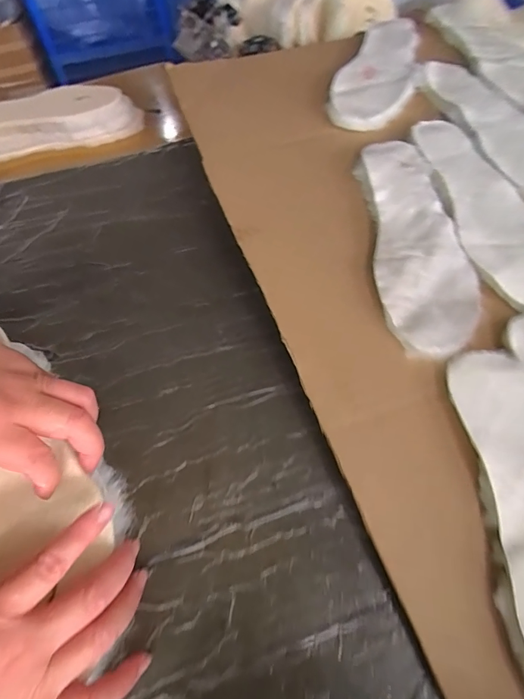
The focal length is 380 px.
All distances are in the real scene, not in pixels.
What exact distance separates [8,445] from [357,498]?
0.779 ft

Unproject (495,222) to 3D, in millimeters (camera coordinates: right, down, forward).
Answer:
(239, -130, 387)

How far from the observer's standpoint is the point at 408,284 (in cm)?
35.7

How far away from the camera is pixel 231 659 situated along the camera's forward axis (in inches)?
9.54

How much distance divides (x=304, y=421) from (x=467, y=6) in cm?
88.3

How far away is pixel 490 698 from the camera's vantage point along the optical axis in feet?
0.727

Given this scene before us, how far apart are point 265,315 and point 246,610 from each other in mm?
256

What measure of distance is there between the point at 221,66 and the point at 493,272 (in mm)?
510

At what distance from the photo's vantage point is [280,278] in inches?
15.29

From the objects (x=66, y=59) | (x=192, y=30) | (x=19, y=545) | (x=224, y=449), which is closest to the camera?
(x=19, y=545)

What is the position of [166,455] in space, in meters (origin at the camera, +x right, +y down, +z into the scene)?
(-0.081, 0.089, 0.320)

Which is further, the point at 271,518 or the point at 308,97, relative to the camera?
the point at 308,97

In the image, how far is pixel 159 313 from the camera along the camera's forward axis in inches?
16.18

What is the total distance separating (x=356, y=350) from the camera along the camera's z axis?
1.116 feet

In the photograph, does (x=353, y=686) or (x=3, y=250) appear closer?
(x=353, y=686)

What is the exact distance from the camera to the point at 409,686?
23.3 cm

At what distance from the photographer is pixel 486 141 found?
0.457 metres

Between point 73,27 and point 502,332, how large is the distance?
8.315 ft

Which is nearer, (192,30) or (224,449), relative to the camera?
(224,449)

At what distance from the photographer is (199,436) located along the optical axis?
32.9 cm

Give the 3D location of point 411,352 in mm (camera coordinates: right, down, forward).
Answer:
(131, 3, 331)

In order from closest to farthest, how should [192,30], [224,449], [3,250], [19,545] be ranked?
[19,545] < [224,449] < [3,250] < [192,30]
